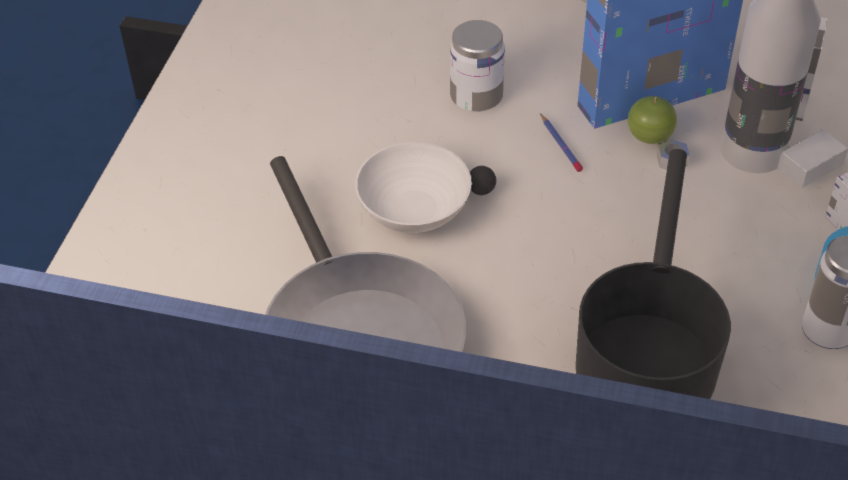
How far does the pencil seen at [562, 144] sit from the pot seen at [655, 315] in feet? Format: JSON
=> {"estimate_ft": 1.0}
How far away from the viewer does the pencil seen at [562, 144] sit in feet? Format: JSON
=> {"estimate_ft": 6.0}
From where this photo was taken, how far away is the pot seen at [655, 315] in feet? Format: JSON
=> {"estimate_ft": 5.4}
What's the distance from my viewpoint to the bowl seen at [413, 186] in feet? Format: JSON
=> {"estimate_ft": 5.9}
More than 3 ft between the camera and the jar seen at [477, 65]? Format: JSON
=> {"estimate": true}
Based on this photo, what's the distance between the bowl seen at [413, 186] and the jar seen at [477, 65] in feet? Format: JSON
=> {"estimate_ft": 0.6}
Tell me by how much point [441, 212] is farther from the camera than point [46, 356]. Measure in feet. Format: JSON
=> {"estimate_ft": 1.5}
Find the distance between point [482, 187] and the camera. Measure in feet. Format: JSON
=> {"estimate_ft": 5.8}
